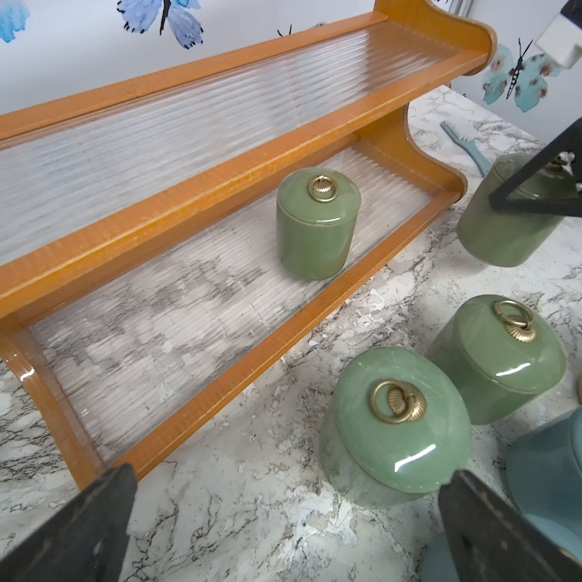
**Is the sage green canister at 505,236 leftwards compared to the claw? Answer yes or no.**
no

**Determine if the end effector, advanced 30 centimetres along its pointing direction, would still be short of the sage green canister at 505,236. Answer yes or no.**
no

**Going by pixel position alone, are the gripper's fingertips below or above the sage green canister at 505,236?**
below

